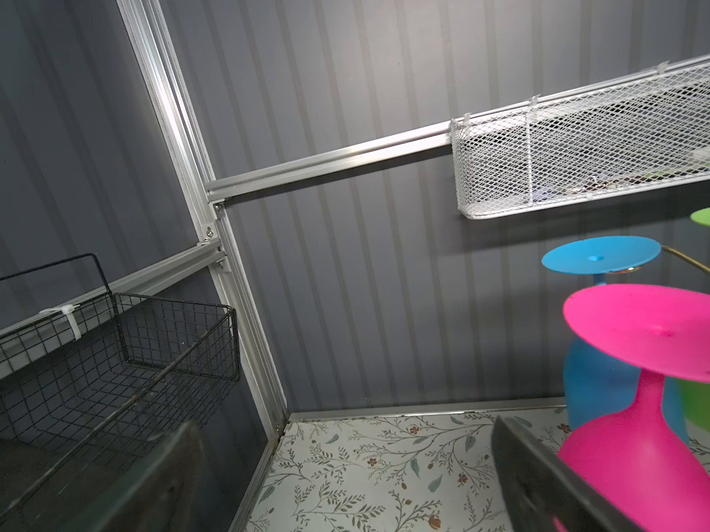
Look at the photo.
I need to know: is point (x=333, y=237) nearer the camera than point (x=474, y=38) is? No.
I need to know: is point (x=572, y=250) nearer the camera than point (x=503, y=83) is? Yes.
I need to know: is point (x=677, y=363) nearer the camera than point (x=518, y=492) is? No.
